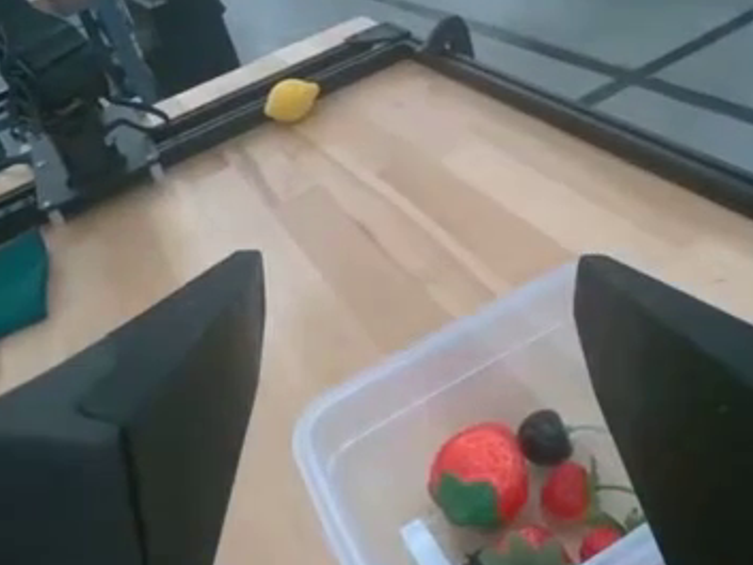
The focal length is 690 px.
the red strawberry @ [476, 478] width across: 4.3 centimeters.
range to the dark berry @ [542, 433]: 33.5 centimeters.
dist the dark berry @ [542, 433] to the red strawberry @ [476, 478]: 5.1 centimeters.
